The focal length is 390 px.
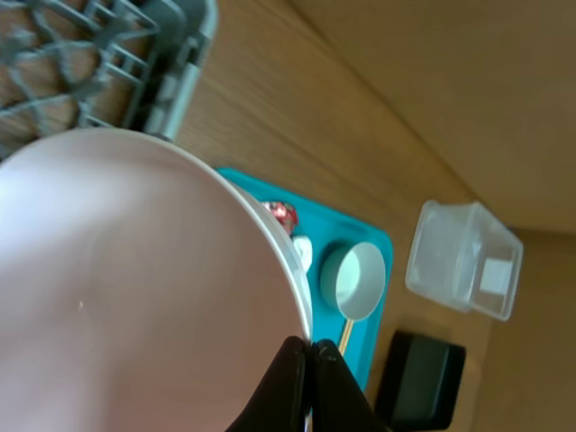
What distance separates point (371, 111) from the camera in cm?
65.9

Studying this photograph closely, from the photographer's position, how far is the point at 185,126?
0.441 metres

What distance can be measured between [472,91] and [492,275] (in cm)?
54.3

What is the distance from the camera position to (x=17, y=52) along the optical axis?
327 millimetres

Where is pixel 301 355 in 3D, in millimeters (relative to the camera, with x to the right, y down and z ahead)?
(3, 29, 81)

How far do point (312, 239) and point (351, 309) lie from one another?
0.464 feet

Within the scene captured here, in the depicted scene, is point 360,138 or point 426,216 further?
point 426,216

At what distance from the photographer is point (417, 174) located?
0.771 m

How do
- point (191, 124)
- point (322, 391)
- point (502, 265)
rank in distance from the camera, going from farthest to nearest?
point (502, 265), point (191, 124), point (322, 391)

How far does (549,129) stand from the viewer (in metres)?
0.586

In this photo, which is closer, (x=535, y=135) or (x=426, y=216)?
(x=535, y=135)

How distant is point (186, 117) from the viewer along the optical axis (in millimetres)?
442

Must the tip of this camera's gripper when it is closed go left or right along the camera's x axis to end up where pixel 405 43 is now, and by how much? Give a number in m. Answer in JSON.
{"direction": "right", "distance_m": 0.154}

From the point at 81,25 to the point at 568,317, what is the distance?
1.156 m

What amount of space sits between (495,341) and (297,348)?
3.873 feet

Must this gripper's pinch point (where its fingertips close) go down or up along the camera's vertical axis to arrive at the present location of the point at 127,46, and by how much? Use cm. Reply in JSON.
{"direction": "up", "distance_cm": 19.6}

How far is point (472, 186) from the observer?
0.911m

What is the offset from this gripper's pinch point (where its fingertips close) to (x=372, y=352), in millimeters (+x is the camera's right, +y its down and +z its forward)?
(152, 217, 615)

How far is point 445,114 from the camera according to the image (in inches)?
25.59

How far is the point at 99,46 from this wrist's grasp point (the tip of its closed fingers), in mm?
368

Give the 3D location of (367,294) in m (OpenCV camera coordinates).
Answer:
(0.134, 0.131, 0.643)

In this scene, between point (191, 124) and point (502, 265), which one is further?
point (502, 265)

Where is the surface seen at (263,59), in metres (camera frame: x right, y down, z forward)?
(-0.031, -0.202, 0.505)

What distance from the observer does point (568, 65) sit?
0.449m

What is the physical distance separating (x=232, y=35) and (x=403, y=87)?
0.959 feet

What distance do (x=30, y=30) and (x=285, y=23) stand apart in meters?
0.301

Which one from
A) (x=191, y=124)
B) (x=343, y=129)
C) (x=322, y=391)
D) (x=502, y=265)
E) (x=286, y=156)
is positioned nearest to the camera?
(x=322, y=391)
